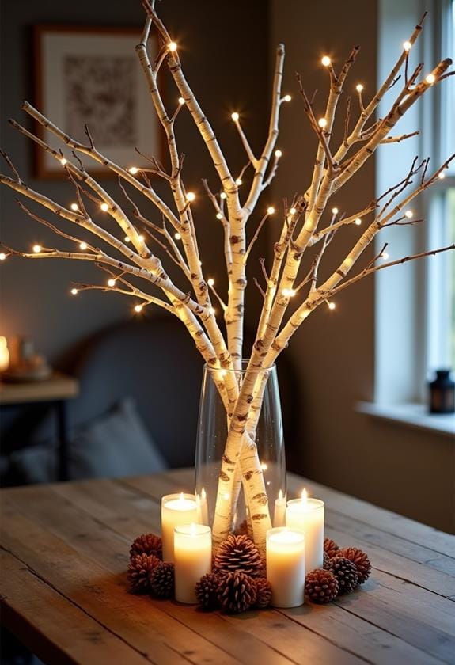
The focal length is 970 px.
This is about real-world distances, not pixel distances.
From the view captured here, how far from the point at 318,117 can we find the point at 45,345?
133 centimetres

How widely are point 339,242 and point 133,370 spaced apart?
0.92 m

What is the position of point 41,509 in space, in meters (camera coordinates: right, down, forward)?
(-0.43, 0.41, 2.25)

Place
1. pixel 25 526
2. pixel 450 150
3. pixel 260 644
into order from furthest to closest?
1. pixel 450 150
2. pixel 25 526
3. pixel 260 644

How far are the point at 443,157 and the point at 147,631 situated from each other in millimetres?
2208

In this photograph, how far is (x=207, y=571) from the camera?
164cm

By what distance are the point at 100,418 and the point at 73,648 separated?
2.24m

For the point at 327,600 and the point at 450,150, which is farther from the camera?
the point at 450,150

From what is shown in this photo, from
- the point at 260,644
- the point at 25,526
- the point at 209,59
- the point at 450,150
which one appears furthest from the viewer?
the point at 209,59

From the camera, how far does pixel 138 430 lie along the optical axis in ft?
11.6

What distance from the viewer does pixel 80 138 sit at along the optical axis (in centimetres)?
363

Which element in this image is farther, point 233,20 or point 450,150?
point 233,20

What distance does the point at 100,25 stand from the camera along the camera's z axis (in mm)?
3639

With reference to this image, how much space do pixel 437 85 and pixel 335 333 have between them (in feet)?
3.14

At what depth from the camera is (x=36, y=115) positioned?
1595 mm

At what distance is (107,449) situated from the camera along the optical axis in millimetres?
3455

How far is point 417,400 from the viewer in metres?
3.46

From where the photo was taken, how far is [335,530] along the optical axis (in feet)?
6.75

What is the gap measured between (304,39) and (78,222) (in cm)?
224

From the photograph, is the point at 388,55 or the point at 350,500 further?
the point at 388,55

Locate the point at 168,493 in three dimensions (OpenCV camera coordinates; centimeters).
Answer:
(-14, 39, 237)

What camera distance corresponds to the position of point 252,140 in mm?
3977

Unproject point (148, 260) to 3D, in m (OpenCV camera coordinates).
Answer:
(-0.13, -0.12, 1.65)
